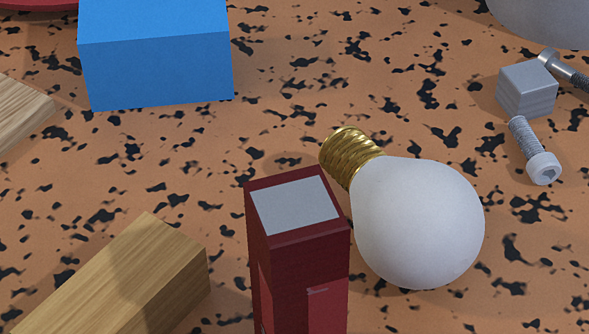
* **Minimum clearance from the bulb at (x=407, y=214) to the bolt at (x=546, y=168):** 51mm
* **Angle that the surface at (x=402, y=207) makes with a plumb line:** 58 degrees
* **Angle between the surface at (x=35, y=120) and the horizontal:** 90 degrees
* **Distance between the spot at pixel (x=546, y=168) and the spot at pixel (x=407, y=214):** 105mm
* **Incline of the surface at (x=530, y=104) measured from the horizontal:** 90 degrees
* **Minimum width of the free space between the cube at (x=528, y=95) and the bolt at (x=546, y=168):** 5mm
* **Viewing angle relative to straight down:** 44 degrees
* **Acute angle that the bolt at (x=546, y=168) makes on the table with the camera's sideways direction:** 77 degrees
